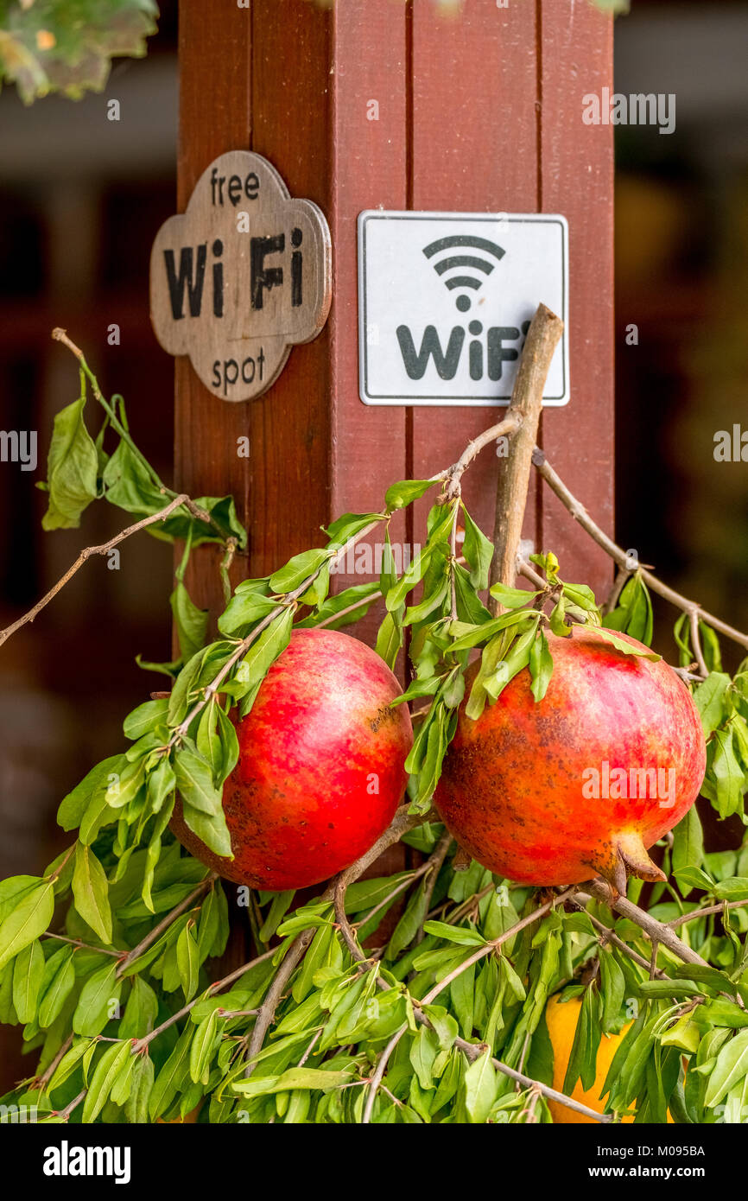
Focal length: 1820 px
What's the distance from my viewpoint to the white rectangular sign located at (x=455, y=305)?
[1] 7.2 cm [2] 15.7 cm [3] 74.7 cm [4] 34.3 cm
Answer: 3
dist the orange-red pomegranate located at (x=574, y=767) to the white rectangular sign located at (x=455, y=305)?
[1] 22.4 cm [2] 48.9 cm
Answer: 1
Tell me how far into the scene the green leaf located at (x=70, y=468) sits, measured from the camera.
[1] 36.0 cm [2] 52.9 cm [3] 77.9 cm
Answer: 3
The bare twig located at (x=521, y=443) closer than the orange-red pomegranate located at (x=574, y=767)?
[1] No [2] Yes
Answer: 1
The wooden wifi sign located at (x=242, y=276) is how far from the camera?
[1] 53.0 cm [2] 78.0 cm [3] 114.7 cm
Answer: 2
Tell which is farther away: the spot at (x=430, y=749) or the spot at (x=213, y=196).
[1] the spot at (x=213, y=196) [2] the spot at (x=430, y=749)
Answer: 1
